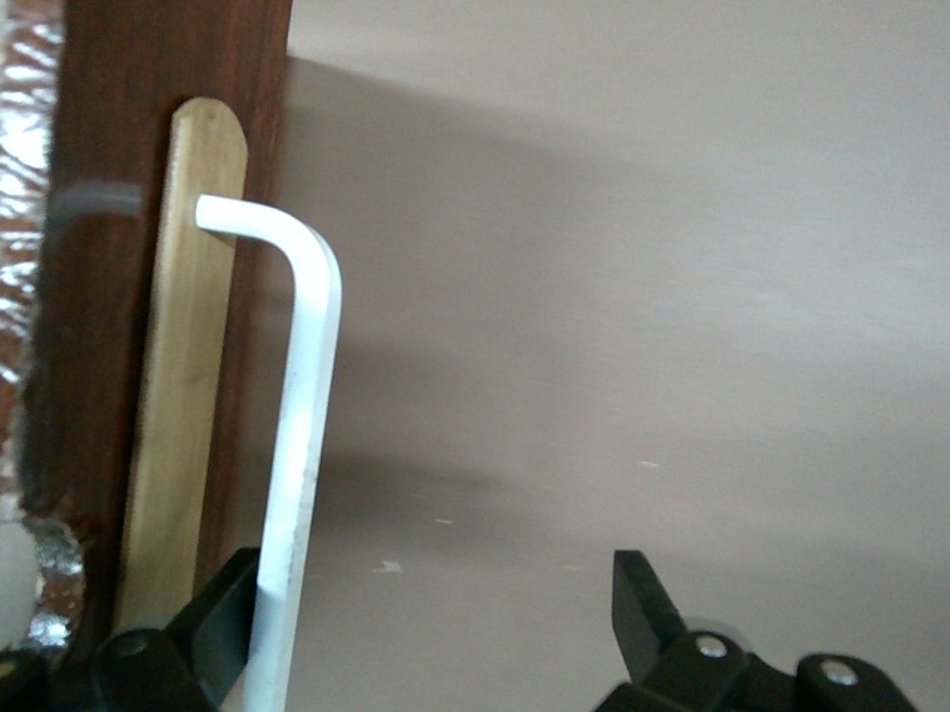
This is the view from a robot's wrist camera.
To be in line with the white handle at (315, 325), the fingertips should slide 2.5 centimeters left.
